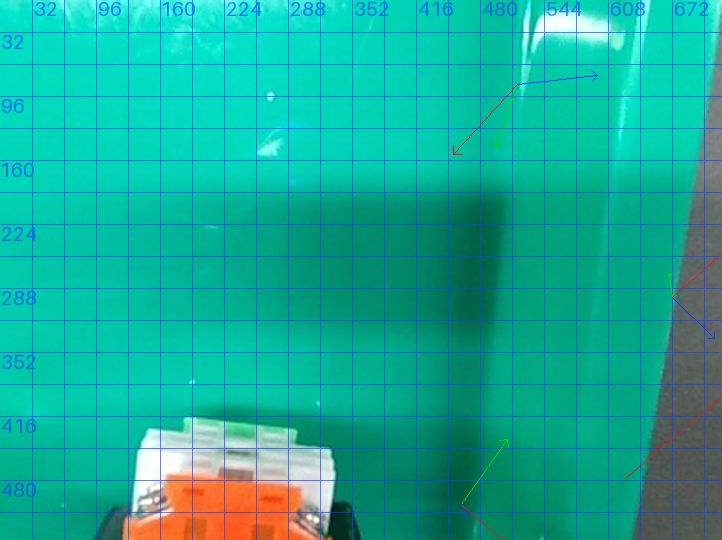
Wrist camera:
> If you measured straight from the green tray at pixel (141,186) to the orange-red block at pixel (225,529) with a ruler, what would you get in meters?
About 0.075 m.
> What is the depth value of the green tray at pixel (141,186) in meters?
0.154 m from the camera.
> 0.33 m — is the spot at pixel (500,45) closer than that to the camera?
yep
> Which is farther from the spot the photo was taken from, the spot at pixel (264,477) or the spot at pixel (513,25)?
The spot at pixel (513,25), it's more distant.
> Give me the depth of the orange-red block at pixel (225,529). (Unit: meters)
I'd say 0.121 m.
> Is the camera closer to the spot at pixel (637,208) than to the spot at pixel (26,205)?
yep
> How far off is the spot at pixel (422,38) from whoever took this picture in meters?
Somewhere near 0.151 m.
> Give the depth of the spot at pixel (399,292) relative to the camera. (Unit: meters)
Around 0.162 m.
